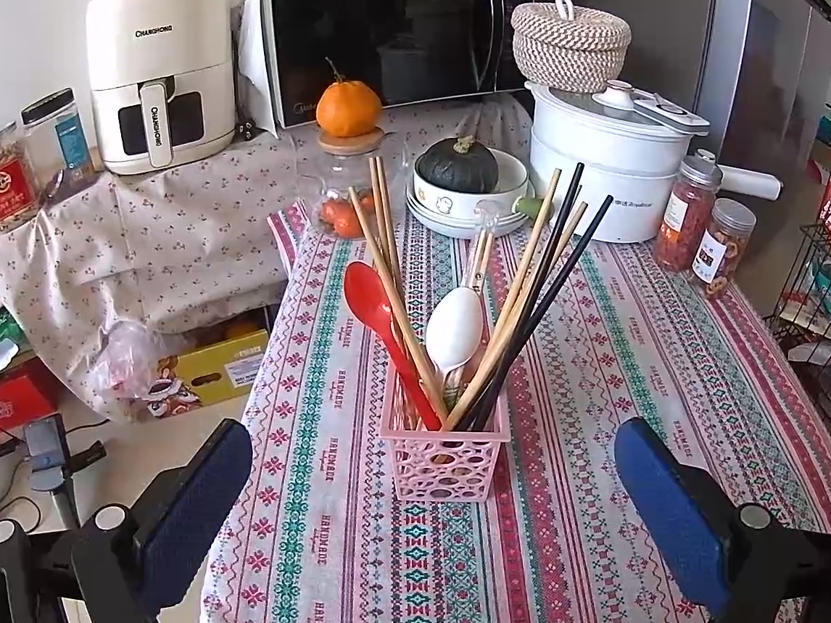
Prompt: How far is the pink perforated holder near (433,465) from me, looking through this camera?
1) 51 cm
2) 28 cm
Response: 2

Prompt: Estimate how far the green squash near (457,164) lies from the red spoon near (365,295) in the physical scene.
1) 31 cm
2) 56 cm
3) 17 cm
Response: 1

Prompt: Is the green squash near (457,164) or the red spoon the nearer one?
1) the red spoon
2) the green squash
Response: 1

Prompt: What's the length of the vector from the pink perforated holder near (433,465) to the microwave near (418,24)?
1) 61 cm
2) 36 cm
Response: 1

Prompt: How long is the green squash near (457,164) in reality?
1) 11 cm
2) 7 cm
3) 16 cm
4) 23 cm
Response: 1

